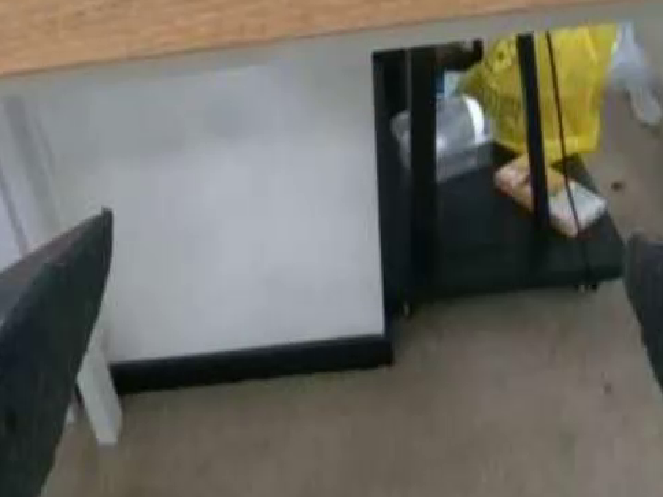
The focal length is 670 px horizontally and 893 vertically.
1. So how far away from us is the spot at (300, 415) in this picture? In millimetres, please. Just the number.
1110
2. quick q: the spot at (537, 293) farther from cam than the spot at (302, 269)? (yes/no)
yes
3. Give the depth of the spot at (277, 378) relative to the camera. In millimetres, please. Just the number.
1166
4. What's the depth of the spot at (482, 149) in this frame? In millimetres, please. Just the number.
1367
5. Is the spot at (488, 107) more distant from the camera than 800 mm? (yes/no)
yes
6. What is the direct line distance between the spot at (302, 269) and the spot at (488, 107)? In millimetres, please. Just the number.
545
